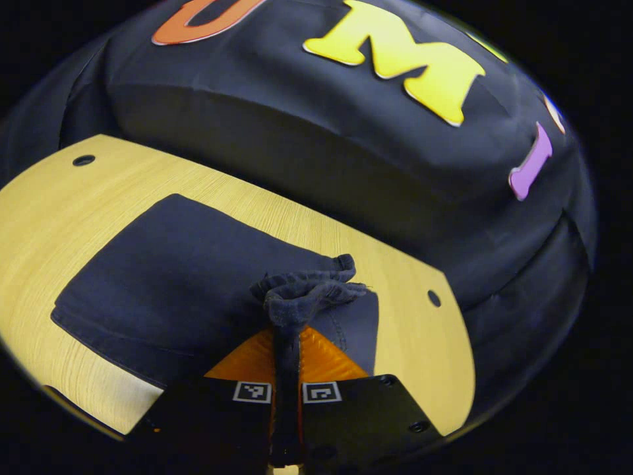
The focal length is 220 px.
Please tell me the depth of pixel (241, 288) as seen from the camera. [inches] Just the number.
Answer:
7.4
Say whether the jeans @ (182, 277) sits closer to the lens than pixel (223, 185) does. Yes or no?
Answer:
yes
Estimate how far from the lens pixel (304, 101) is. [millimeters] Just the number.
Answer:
282
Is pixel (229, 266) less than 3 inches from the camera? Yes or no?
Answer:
no
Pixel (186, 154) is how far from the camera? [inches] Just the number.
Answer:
13.4
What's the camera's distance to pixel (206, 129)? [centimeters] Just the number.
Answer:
30.7
